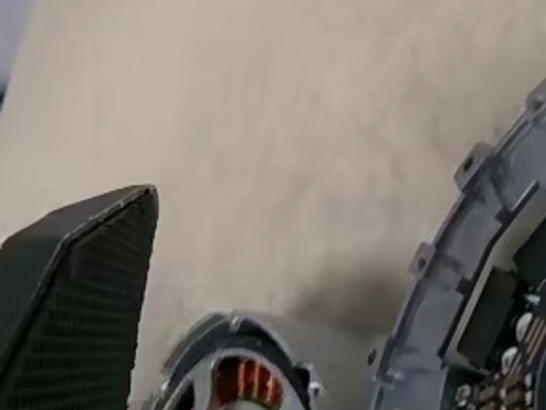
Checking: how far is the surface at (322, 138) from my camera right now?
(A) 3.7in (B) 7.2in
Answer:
B
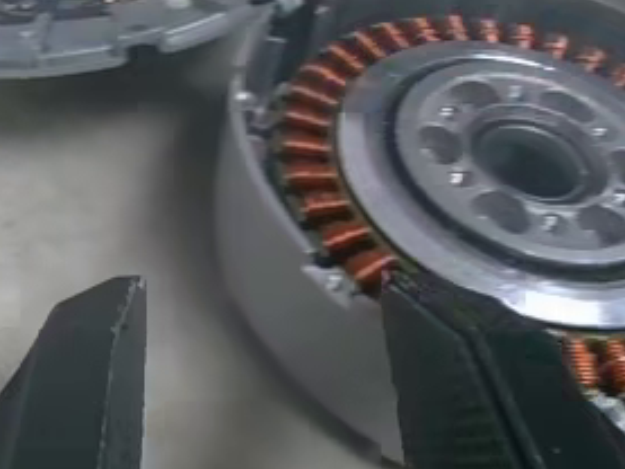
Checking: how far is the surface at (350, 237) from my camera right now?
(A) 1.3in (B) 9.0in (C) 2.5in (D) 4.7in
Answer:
D
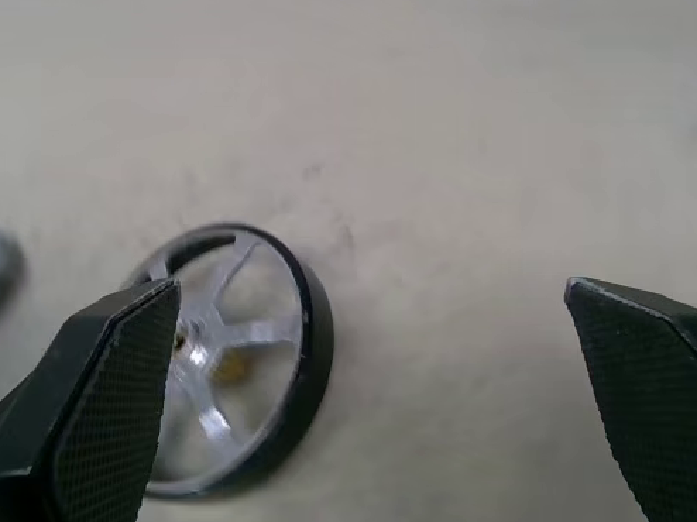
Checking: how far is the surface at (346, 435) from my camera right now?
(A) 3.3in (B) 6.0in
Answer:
B
